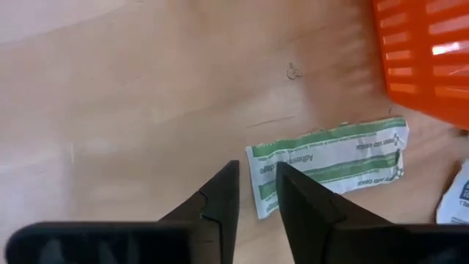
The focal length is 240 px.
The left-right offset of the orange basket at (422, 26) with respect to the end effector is 53 mm to the right.
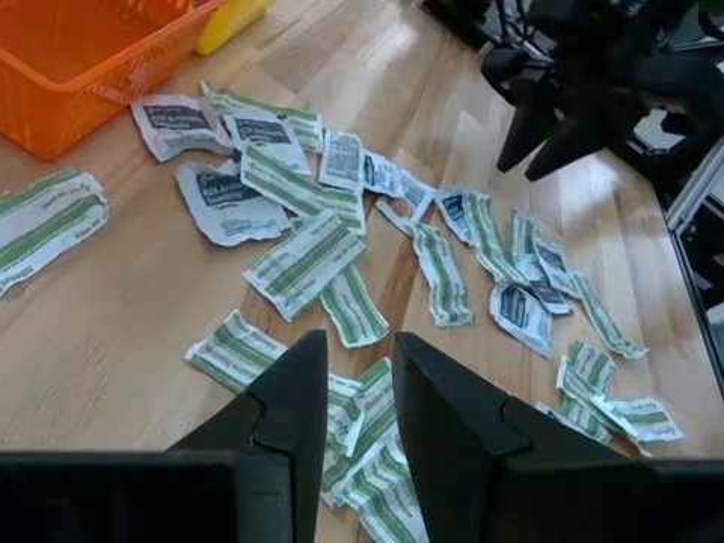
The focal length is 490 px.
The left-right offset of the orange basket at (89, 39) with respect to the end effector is 143 mm to the left.
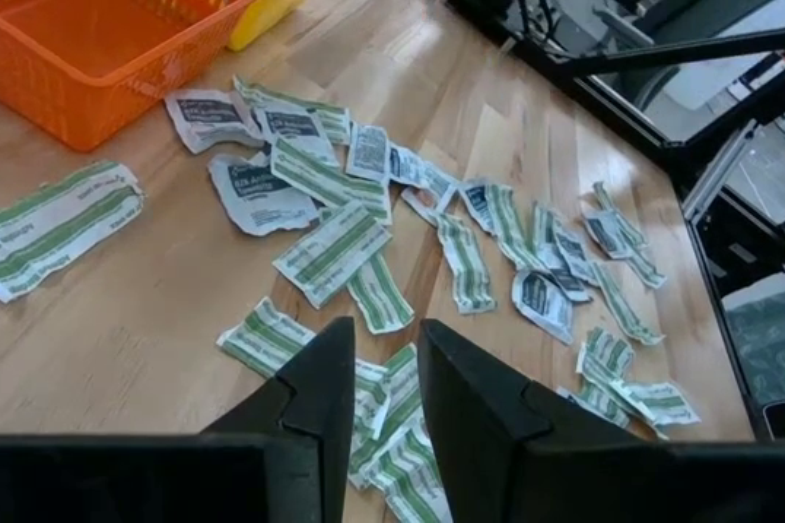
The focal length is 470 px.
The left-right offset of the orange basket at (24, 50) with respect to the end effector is 136 mm to the left.
